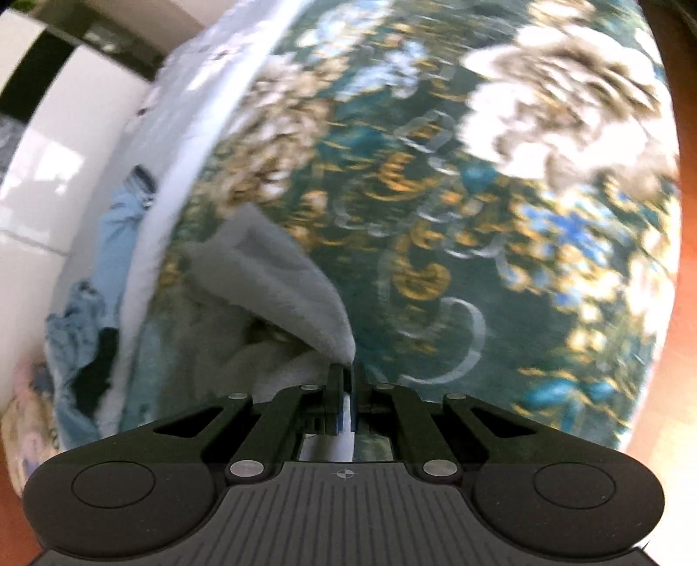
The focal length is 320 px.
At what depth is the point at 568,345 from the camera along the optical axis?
19.1 cm

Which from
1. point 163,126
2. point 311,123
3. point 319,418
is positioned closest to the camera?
point 319,418

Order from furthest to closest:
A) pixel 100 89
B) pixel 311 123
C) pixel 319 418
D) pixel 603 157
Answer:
pixel 100 89 > pixel 311 123 > pixel 603 157 > pixel 319 418

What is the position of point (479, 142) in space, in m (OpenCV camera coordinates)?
(0.123, -0.141, 0.255)

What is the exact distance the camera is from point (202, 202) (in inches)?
19.51

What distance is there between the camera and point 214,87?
50.8cm

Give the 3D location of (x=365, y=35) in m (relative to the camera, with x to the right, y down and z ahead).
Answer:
(0.032, -0.402, 0.382)

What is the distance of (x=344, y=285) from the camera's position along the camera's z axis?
11.76 inches

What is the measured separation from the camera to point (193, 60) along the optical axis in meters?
0.70

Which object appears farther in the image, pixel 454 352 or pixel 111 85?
pixel 111 85

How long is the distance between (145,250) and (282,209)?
1.022 feet

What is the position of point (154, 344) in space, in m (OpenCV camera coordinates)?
(-0.329, 0.082, 0.491)

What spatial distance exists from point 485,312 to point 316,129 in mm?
307

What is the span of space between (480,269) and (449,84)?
21.2 cm

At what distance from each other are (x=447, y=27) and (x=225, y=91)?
415 millimetres

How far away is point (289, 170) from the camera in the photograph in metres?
0.38

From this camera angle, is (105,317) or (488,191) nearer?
(488,191)

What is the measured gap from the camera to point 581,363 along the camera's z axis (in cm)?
18.3

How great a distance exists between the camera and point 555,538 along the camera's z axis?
0.106ft

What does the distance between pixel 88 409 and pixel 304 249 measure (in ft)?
1.86

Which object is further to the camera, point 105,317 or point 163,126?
point 163,126

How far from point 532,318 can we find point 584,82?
0.25 meters

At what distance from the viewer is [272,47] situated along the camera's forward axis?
512 mm
